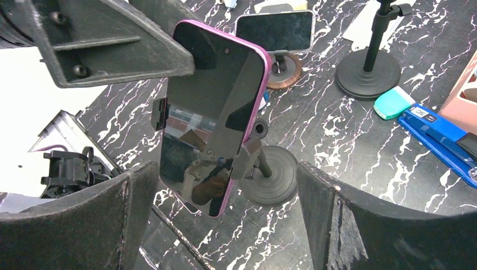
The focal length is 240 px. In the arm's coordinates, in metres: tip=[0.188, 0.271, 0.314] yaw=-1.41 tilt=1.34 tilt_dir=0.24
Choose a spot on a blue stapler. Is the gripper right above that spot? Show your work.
Blue stapler: at (446, 140)
Going straight down, the gripper lands at: (237, 176)
Gap right in the picture ≈ 0.243 m
Gap up in the picture ≈ 0.096 m
Picture right, in the arm's axes = (cos(yaw), sin(yaw)) = (cos(-1.41), sin(-1.41)) = (0.160, -0.987)
Picture up, in the arm's axes = (-sin(yaw), cos(yaw)) = (0.987, 0.160)
Move = gap right * picture right + gap up * picture up = 0.243 * (0.160, -0.987) + 0.096 * (0.987, 0.160) = (0.134, -0.224) m
Target = tip + move = (0.188, 0.271) + (0.134, -0.224) = (0.322, 0.047) m
Length of the move = sqrt(0.134^2 + (-0.224)^2) = 0.261 m
Lined up (within 0.02 m)? 0.261 >= 0.02, so no
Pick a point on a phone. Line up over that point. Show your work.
Phone: at (214, 97)
Going straight down, the gripper lands at: (237, 176)
Gap right in the picture ≈ -0.003 m
Gap up in the picture ≈ 0.043 m
Picture right, in the arm's axes = (cos(yaw), sin(yaw)) = (cos(-1.41), sin(-1.41)) = (0.160, -0.987)
Picture up, in the arm's axes = (-sin(yaw), cos(yaw)) = (0.987, 0.160)
Move = gap right * picture right + gap up * picture up = -0.003 * (0.160, -0.987) + 0.043 * (0.987, 0.160) = (0.042, 0.010) m
Target = tip + move = (0.188, 0.271) + (0.042, 0.010) = (0.230, 0.281) m
Length of the move = sqrt(0.042^2 + 0.010^2) = 0.043 m
Lined up before the move (within 0.02 m)? 0.043 >= 0.02, so no
